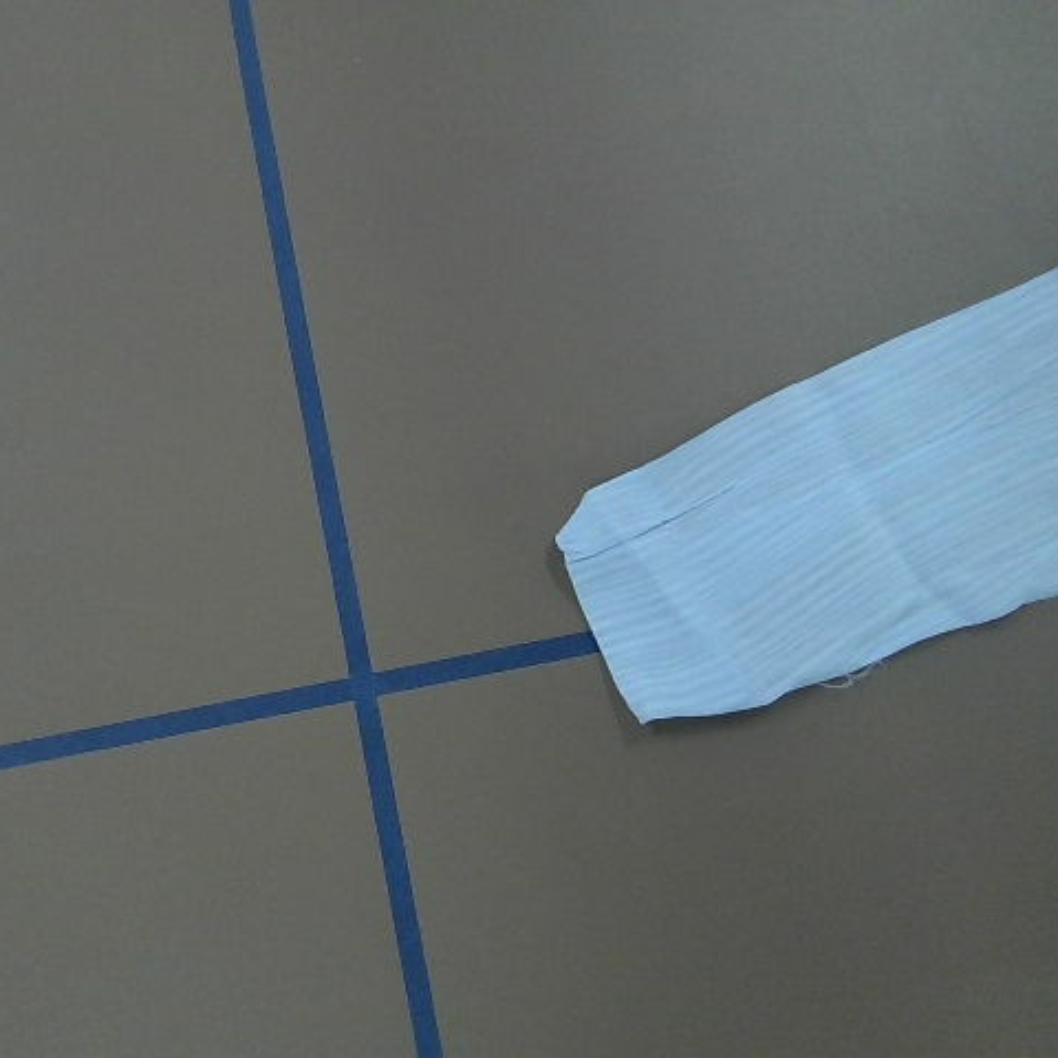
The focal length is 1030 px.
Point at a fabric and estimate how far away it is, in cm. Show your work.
Position in the image: (913, 494)
Opposite edges: (820, 375), (938, 631)
Size in pixels = √((938 − 820)² + (631 − 375)²) = 282 px
Real size ≈ 12.2 cm
Depth = focal length × real size / size in pixels = 1030 × 12.2 / 282 = 44.6 cm
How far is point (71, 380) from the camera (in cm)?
47.0
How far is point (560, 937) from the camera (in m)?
0.419
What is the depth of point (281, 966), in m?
0.420
